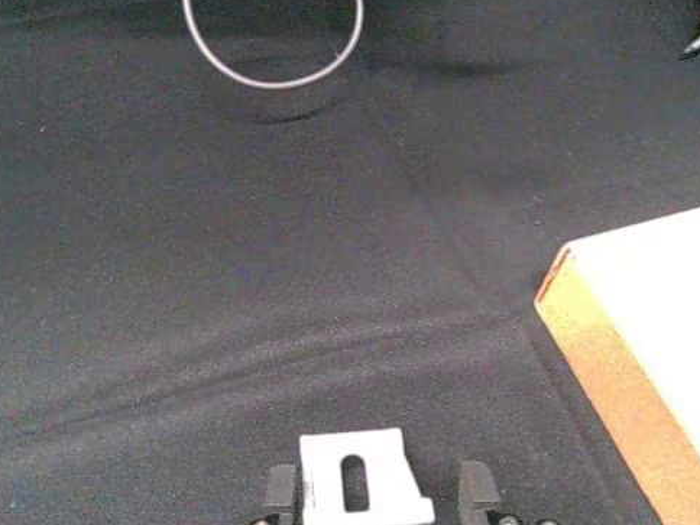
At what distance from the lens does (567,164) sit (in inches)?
11.66

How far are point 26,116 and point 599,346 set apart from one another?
0.956ft

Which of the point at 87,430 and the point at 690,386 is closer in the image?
the point at 87,430

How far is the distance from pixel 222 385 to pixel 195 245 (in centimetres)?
6.9

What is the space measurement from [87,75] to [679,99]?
334 millimetres

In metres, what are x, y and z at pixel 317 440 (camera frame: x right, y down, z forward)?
(-0.011, 0.062, 0.195)

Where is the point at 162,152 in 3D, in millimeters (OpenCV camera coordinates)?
(-93, -54, 283)

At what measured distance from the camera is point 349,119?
0.305 m

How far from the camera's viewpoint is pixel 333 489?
174 mm

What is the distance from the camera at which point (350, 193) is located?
27.4 cm

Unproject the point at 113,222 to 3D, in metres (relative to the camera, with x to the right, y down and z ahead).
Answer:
(-0.107, -0.018, 0.255)

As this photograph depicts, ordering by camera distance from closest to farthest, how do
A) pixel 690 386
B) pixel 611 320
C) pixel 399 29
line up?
pixel 611 320
pixel 690 386
pixel 399 29

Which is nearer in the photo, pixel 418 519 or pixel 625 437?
pixel 418 519

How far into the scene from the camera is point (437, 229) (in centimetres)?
26.4

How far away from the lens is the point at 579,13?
38.1 cm

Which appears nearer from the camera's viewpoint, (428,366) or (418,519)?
(418,519)

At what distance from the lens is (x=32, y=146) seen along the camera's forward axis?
28.0 centimetres

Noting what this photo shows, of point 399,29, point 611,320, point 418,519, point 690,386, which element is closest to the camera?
point 418,519

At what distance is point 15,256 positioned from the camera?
241 mm

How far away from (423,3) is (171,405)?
0.299 meters

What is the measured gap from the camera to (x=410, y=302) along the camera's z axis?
240 millimetres

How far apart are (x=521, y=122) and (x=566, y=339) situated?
138mm

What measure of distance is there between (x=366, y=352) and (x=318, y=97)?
6.13 inches
